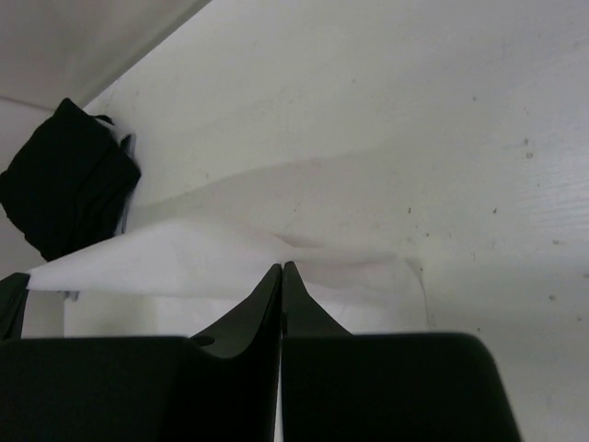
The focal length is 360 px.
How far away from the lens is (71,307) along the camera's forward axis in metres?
0.652

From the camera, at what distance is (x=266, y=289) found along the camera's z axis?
0.114m

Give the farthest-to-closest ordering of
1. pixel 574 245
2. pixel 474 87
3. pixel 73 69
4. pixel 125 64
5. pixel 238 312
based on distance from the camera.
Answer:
pixel 73 69 > pixel 125 64 > pixel 474 87 > pixel 574 245 > pixel 238 312

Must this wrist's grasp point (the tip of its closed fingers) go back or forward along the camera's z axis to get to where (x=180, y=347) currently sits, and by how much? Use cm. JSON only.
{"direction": "back", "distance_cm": 11.5}

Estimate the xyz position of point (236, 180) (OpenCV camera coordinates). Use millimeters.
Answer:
(-60, -43, 364)

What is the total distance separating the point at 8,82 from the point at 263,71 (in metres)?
0.581

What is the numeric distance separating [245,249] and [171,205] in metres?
0.248

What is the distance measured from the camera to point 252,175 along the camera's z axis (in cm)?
34.7

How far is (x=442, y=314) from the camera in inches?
9.00

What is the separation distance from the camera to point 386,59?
261mm

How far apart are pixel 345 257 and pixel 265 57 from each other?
0.678 feet

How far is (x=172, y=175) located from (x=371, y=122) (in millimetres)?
270

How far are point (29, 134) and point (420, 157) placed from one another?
0.804 meters

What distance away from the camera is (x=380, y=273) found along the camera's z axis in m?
0.254

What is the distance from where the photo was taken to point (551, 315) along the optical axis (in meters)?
0.192

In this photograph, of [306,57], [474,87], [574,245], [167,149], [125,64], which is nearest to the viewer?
[574,245]

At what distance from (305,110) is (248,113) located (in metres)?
0.074

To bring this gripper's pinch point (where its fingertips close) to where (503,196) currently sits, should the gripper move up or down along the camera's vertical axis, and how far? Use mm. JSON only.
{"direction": "up", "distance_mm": 35}

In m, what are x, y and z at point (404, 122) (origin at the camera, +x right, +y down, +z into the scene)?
(0.075, -0.071, 0.250)

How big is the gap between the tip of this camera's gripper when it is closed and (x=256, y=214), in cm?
19.8

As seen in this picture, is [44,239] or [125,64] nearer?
[44,239]

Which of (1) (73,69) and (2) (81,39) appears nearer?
(2) (81,39)

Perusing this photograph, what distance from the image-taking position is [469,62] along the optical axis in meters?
0.223

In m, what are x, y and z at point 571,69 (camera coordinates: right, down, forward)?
(0.147, -0.082, 0.190)

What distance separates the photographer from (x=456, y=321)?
22.3cm

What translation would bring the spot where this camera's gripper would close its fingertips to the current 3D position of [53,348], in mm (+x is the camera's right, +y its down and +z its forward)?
(-18, -8, -115)

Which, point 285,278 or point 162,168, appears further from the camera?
point 162,168
